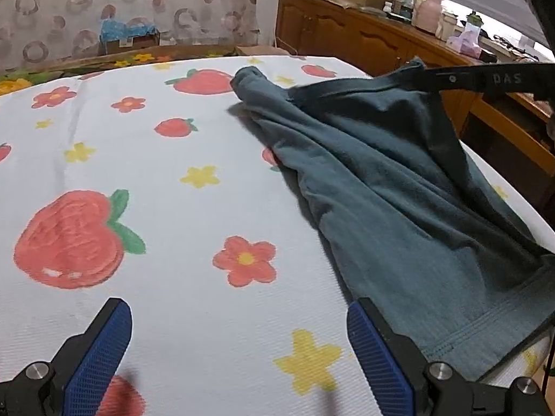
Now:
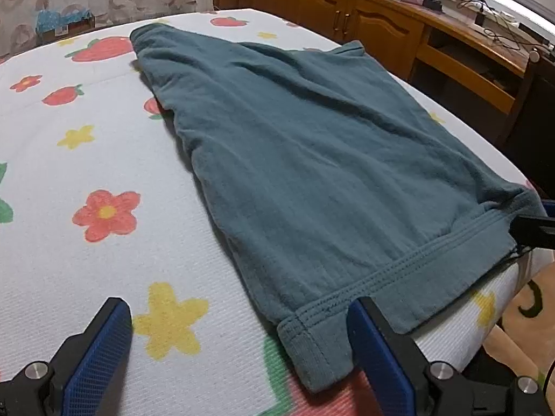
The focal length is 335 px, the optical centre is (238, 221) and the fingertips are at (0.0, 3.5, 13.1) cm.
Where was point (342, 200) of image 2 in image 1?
[436, 269]
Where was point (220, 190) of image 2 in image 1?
[352, 255]
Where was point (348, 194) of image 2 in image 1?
[444, 264]
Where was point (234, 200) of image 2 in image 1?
[362, 265]
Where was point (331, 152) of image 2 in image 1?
[431, 224]
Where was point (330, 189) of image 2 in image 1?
[428, 259]
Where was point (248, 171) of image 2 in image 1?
[371, 239]
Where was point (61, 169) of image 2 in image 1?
[191, 208]
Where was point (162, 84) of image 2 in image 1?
[278, 139]
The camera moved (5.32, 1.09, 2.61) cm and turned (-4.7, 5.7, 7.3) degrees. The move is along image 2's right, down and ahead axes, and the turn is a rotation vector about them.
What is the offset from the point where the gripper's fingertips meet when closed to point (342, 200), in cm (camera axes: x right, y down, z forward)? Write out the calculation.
Same point in image 1: (436, 269)
Lens distortion: too large to triangulate
Depth by eye ~ 16.3 cm
Right of the camera ~ 5.3 cm
Down from the camera ~ -1.1 cm
Offset = (right, down, depth) - fingertips = (5.3, -1.1, 16.3) - (0.0, 3.5, 13.1) = (5.3, -4.6, 3.2) cm
Between the fingers? no
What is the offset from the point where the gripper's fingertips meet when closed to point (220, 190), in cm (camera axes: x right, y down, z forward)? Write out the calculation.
Same point in image 1: (352, 255)
Lens distortion: small
With the camera's turn undone = (352, 255) rotated by (4.7, -5.7, -7.3) degrees = (317, 215)
Parallax in x = 317 - 220 = 97 px
Pixels from centre = 317 - 238 = 79 px
Depth = (focal length * move right - pixels from centre * move ahead) / parallax = (335 * 5.32 - 79 * 2.61) / 97 = (1782.2 - 206.19) / 97 = 1576.01 / 97 = 16.2 cm
Right of the camera = (x - centre x) * depth / focal length = (220 - 238) * 16.2 / 335 = -0.9 cm
Down from the camera = (y - centre y) * depth / focal length = (190 - 221) * 16.2 / 335 = -1.5 cm
Offset = (right, down, depth) - fingertips = (-0.9, -1.5, 16.2) - (0.0, 3.5, 13.1) = (-0.9, -5.0, 3.1) cm
Between the fingers? no
